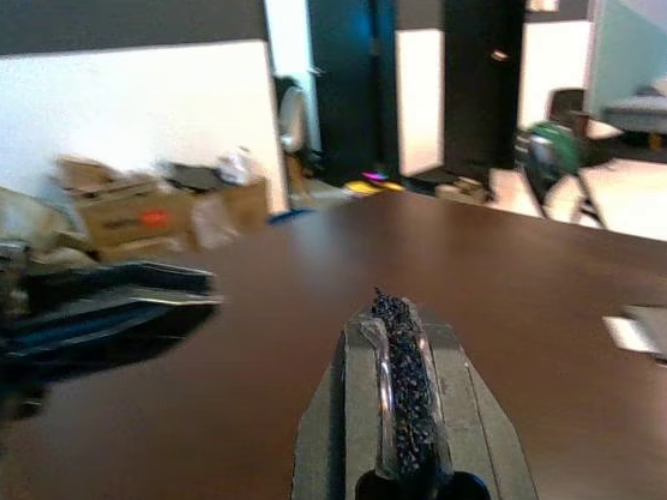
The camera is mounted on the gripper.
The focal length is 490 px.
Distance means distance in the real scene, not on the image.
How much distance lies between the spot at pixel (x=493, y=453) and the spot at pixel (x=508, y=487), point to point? 0.005 metres.
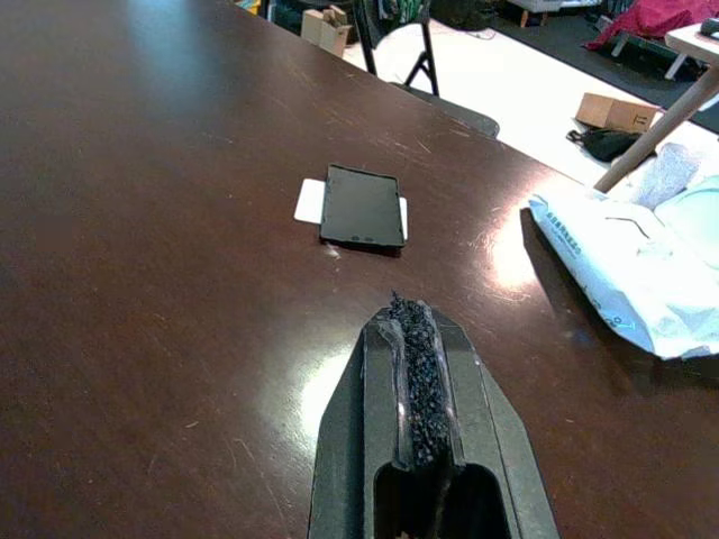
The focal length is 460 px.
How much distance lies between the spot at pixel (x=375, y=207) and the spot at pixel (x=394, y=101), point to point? 0.194 metres.
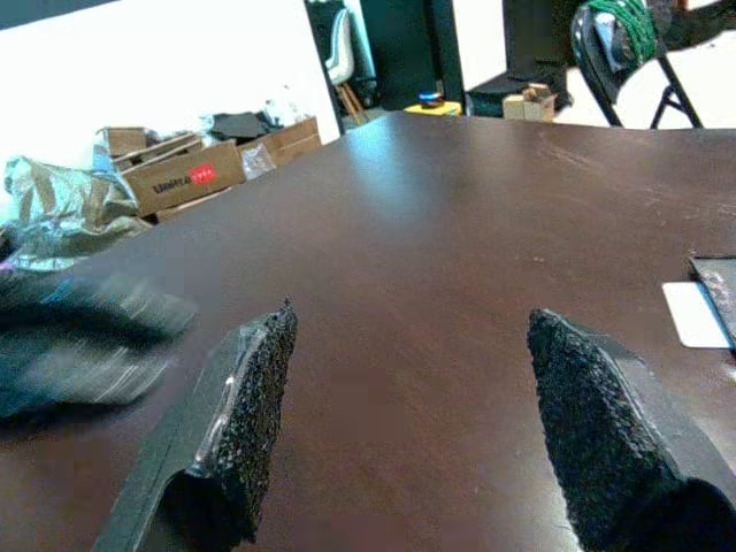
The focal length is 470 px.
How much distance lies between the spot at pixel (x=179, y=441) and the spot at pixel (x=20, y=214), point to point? 1.599 metres.
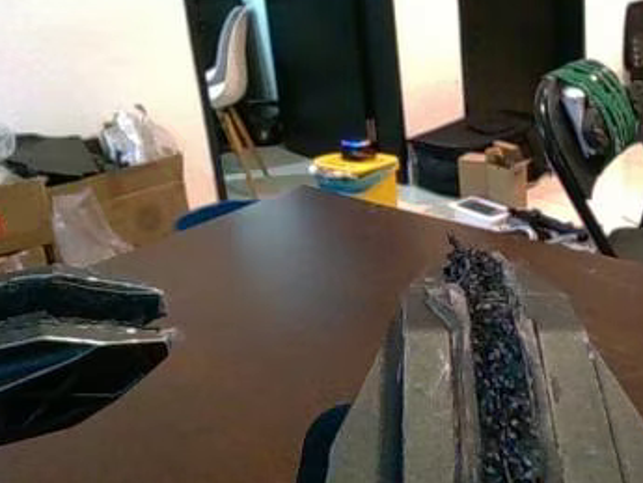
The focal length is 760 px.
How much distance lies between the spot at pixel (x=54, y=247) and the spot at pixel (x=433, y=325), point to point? 1.715 metres.
